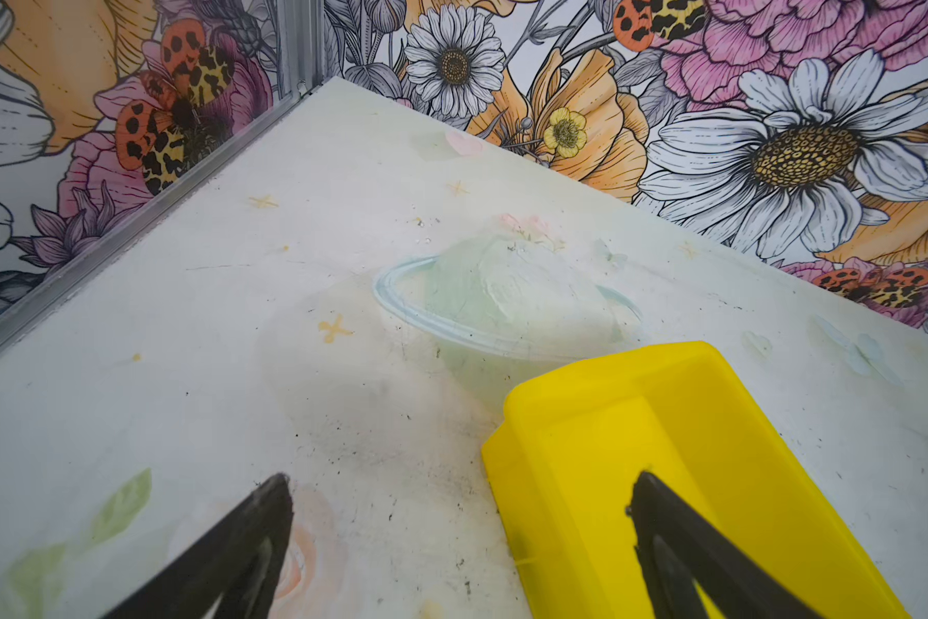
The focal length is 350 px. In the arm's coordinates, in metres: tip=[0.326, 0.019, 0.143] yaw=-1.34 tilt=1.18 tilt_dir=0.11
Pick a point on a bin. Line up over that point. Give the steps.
Bin: at (585, 428)
Where the gripper would land: (393, 559)
Gap right in the picture ≈ 0.139 m
Gap up in the picture ≈ 0.079 m
Picture right, in the arm's axes = (cos(yaw), sin(yaw)) = (cos(-1.34), sin(-1.34)) = (0.229, -0.973)
Picture up, in the arm's axes = (-sin(yaw), cos(yaw)) = (0.973, 0.229)
Move = gap right × picture right + gap up × picture up = 0.139 × (0.229, -0.973) + 0.079 × (0.973, 0.229) = (0.109, -0.117) m
New position = tip + move = (0.326, 0.019) + (0.109, -0.117) = (0.435, -0.098) m
Distance to move = √(0.109² + (-0.117)²) = 0.160 m
Already lined up (within 0.02 m)? 0.160 ≥ 0.02, so no
